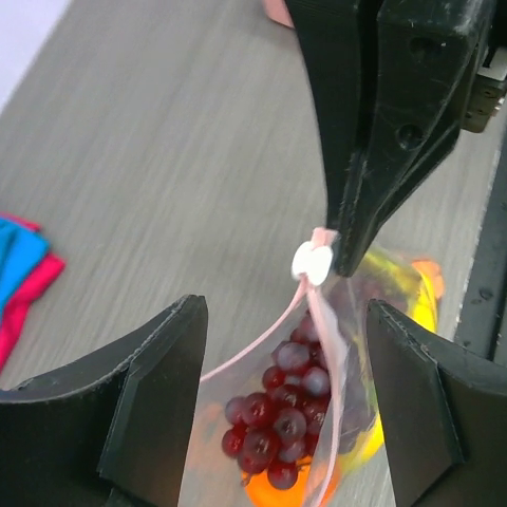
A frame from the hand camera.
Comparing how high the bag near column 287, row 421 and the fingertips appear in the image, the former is lower.
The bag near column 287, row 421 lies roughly 12.6 cm from the fingertips.
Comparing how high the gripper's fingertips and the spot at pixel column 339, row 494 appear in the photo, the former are higher.
